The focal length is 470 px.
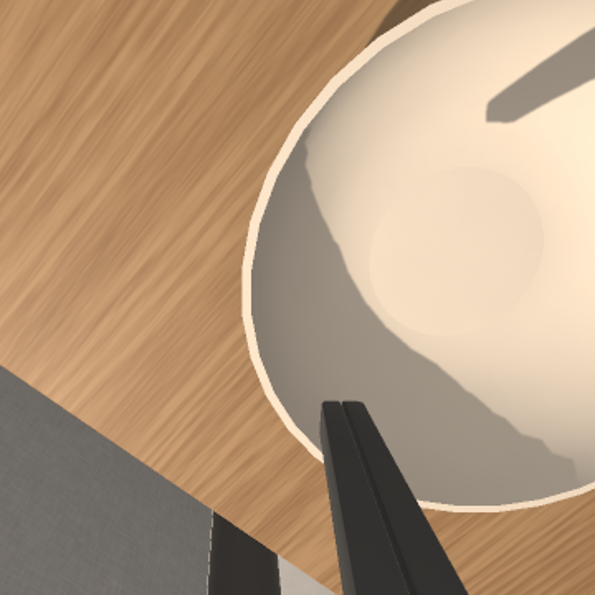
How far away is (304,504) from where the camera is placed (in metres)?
0.239

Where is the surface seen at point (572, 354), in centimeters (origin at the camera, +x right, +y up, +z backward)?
(11.2, -2.4, -21.0)

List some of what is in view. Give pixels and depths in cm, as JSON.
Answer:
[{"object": "bowl", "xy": [496, 240], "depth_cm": 20.1}]

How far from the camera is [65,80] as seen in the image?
0.165m

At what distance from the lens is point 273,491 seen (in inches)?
9.23

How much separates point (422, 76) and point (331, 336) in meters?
0.100

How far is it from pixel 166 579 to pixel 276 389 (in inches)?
23.26

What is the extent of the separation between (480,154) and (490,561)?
20.9 cm

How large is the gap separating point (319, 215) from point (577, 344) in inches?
4.76

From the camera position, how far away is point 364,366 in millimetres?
205

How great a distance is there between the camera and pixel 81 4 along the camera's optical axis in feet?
0.518

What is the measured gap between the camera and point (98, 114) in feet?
0.557

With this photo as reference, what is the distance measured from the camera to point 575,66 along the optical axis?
16.6cm

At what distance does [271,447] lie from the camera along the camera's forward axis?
0.226m

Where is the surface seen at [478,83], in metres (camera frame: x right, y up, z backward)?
(0.061, 0.073, -0.170)
